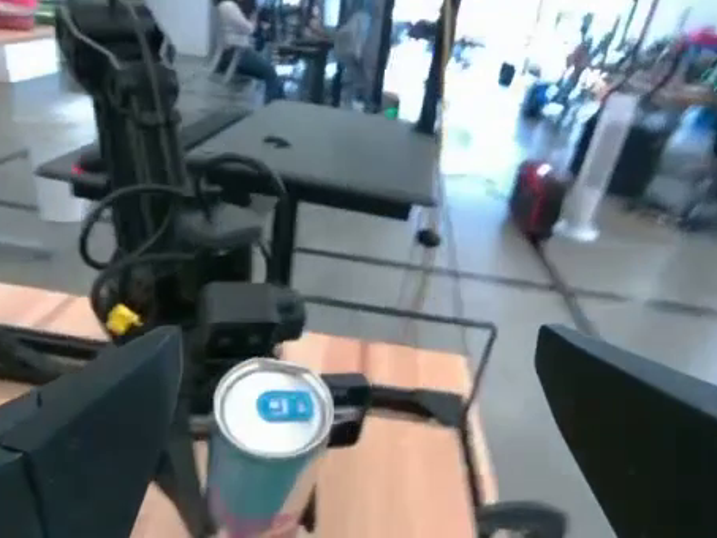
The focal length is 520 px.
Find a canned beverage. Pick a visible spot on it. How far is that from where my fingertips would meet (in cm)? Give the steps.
Where the fingertips would meet: at (367, 343), depth ≈ 10.9 cm
Canned beverage: at (274, 412), depth ≈ 21.8 cm
Ahead = object depth - fingertip depth = 21.8 - 10.9 = 10.9 cm
Right of the fingertips ≈ -2.9 cm
Down from the fingertips ≈ 4.8 cm
Distance = √(ahead² + right² + down²) = √(10.9² + (-2.9)² + 4.8²) = 12.3 cm
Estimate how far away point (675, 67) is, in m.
3.992
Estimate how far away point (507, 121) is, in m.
4.960
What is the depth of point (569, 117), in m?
4.741
